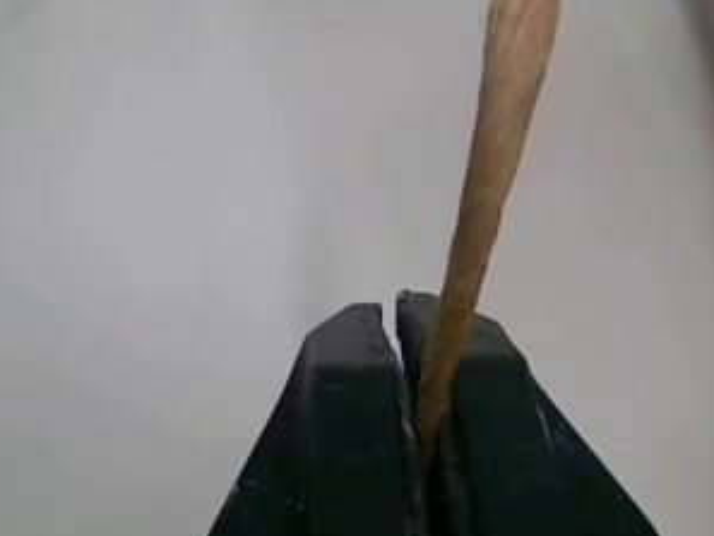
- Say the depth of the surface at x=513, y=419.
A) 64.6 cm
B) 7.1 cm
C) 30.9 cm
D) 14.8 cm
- B
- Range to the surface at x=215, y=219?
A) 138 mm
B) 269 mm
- A
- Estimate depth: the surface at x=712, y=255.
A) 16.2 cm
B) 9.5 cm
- A
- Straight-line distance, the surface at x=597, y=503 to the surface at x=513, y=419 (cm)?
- 0.8 cm.
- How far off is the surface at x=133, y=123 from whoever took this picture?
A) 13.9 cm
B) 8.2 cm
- A
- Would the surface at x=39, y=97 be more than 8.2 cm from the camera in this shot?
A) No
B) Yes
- B
